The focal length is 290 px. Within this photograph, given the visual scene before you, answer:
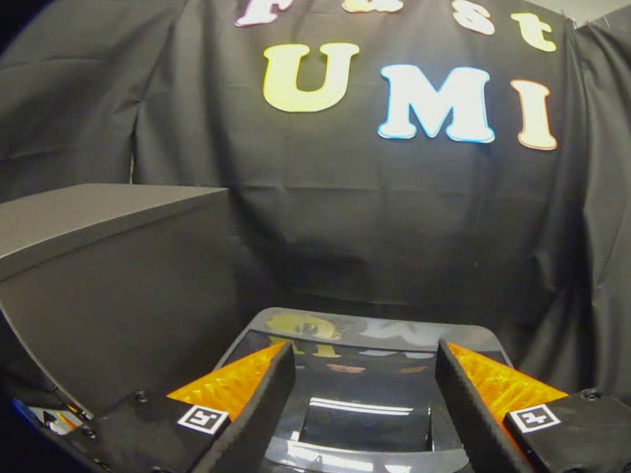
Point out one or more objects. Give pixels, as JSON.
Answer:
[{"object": "grey cabinet", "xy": [106, 277]}]

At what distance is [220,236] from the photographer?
362mm

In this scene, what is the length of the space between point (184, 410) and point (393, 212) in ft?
2.76

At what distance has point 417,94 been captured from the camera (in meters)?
0.77

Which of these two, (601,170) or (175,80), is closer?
(601,170)

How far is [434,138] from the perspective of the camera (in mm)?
790

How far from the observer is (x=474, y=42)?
27.76 inches

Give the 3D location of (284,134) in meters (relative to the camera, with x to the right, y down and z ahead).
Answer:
(-0.110, -0.374, 0.883)

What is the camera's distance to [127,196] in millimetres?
302

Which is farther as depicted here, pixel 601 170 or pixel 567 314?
pixel 567 314

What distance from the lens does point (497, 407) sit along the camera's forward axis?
0.229 ft

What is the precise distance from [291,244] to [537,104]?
3.464 ft

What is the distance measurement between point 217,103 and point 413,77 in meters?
0.67

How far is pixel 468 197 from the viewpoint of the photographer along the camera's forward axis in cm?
80.3

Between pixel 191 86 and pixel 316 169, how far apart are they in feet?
2.00

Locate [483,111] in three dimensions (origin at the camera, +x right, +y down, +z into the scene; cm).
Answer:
(52.0, -47.4, 73.8)

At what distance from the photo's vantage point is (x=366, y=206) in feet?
2.83

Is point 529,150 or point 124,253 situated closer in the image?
point 124,253
